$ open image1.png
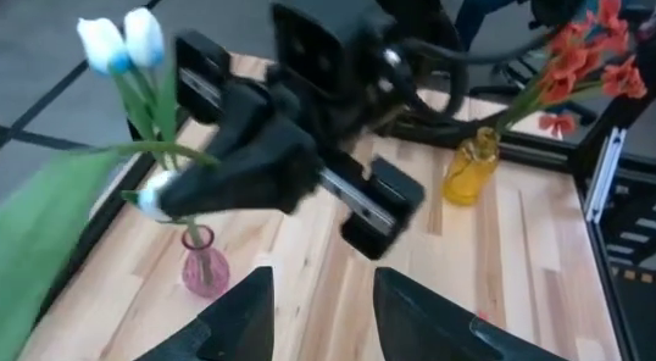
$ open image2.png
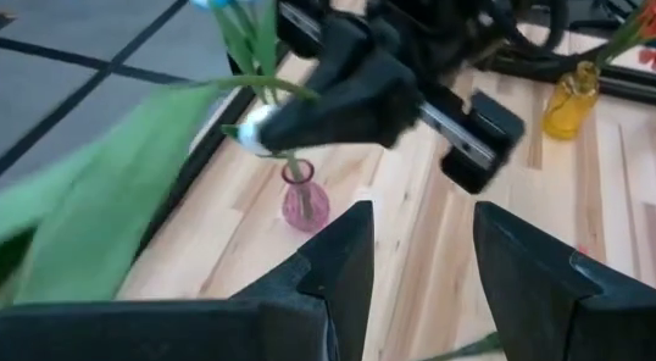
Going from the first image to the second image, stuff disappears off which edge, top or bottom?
top
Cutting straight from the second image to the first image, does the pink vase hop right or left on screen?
left
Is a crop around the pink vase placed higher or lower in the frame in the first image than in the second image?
lower
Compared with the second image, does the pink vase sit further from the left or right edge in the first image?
right
